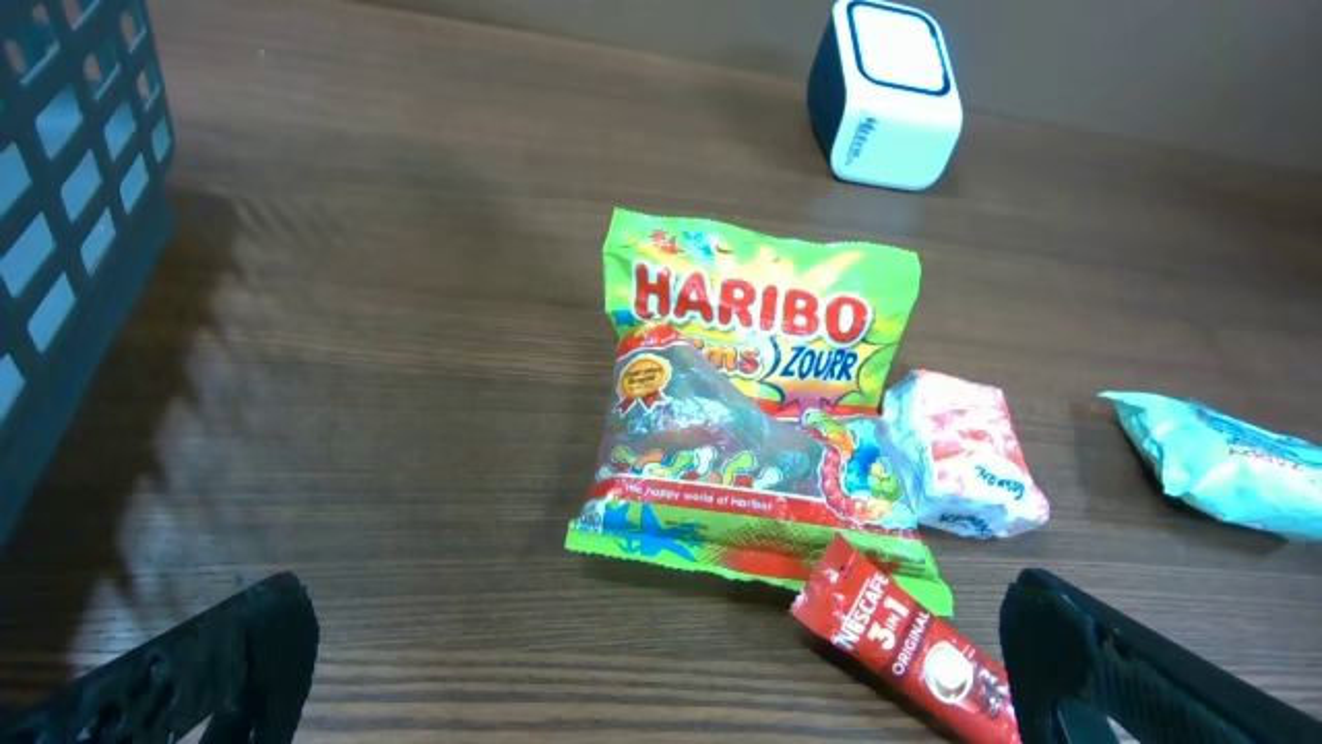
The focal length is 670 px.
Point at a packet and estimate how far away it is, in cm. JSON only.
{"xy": [792, 308], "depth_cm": 29.2}
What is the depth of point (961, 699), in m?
0.215
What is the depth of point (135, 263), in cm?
26.4
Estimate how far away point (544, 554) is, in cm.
24.1
